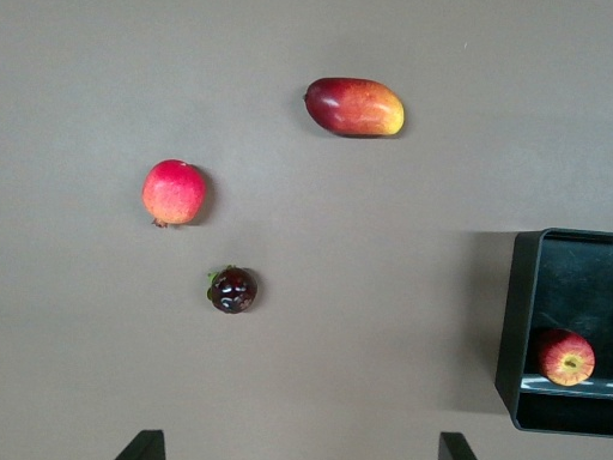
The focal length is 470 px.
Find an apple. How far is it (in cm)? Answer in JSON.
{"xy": [566, 357], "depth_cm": 56.8}
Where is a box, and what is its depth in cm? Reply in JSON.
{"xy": [516, 336], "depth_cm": 56.6}
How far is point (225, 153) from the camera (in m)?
0.608
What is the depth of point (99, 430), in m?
0.683
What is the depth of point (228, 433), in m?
0.676
